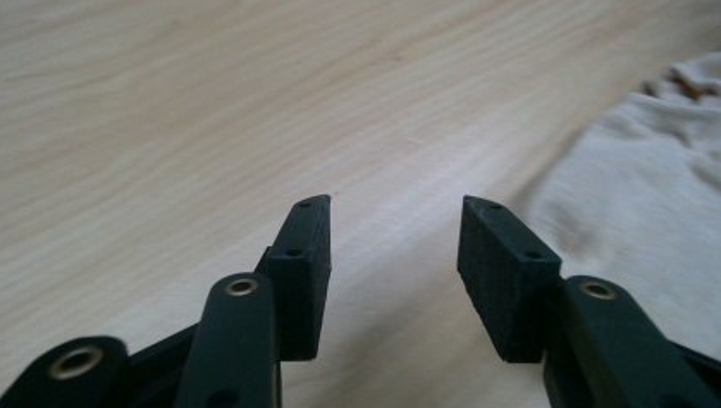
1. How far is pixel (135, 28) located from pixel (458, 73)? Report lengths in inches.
8.1
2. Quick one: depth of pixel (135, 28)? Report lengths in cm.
23.7
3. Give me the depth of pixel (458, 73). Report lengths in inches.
8.2
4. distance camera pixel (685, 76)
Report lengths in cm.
20.3
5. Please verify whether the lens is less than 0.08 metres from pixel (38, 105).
Nope.
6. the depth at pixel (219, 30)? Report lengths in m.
0.234
